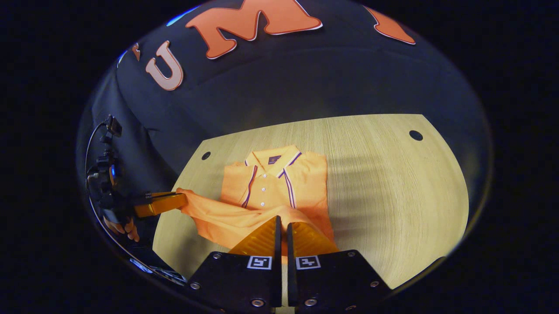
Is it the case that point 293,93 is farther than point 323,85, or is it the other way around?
point 293,93

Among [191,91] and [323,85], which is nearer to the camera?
[323,85]

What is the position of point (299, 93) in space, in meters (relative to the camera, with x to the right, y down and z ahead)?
(0.061, -0.242, 0.396)

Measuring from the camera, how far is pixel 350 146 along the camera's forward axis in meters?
0.355

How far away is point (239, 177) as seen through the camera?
390 mm

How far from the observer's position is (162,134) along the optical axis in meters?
0.548

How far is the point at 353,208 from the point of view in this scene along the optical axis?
239 millimetres

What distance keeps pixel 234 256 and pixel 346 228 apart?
8.99 inches

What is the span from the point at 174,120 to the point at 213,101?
0.929ft

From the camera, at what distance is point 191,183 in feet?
1.508

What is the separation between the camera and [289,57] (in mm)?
281

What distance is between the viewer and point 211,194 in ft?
1.270

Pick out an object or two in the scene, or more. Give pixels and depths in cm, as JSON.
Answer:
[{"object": "shirt", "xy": [270, 183], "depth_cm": 34.3}]

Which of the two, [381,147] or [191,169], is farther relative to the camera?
[191,169]

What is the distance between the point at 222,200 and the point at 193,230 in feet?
0.497

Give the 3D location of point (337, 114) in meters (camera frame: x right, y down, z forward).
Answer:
(0.204, -0.187, 0.447)

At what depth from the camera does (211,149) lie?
1.934 ft

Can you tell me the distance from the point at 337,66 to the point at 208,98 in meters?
0.476
